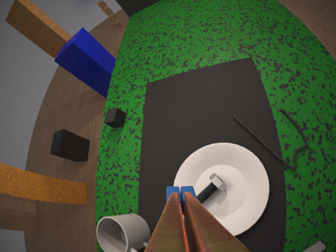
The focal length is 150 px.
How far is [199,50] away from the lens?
414 mm

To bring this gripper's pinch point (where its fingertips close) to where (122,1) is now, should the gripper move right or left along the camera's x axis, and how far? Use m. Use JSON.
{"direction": "left", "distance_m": 0.287}

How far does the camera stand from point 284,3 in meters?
1.122

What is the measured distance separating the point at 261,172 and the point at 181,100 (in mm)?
246

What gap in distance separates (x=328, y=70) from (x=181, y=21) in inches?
21.60

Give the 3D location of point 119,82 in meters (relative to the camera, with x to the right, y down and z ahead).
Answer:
(-0.175, -0.157, 0.525)

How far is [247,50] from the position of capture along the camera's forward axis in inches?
13.47

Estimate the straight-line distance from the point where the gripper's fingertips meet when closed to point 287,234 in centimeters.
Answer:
26.4

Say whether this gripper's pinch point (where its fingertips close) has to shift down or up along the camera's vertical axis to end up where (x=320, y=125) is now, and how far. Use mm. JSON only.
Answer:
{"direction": "up", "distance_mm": 50}

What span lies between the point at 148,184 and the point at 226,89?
0.921 feet

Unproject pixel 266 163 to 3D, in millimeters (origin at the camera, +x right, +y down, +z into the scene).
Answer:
(183, 71, 239)

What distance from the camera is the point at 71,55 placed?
1.046 m

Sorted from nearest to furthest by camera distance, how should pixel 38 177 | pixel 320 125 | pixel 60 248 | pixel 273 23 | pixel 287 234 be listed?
pixel 287 234, pixel 320 125, pixel 273 23, pixel 38 177, pixel 60 248

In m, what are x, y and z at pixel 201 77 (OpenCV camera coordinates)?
(0.084, -0.123, 0.375)

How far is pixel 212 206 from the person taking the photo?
25.1 cm

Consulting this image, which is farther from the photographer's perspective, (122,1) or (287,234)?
(122,1)

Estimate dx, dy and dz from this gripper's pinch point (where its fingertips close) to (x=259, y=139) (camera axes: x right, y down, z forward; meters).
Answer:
(0.166, -0.023, 0.153)

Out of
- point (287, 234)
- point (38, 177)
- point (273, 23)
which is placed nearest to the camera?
point (287, 234)

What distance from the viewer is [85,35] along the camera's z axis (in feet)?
3.486

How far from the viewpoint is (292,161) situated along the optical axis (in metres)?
0.215

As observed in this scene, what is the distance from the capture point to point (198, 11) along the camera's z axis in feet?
1.668

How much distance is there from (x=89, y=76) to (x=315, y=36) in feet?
5.376

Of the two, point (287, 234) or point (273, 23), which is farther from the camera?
point (273, 23)

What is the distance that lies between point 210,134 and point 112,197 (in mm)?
297

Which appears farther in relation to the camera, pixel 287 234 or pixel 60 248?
pixel 60 248

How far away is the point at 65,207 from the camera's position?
56.07 inches

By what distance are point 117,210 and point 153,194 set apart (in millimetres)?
120
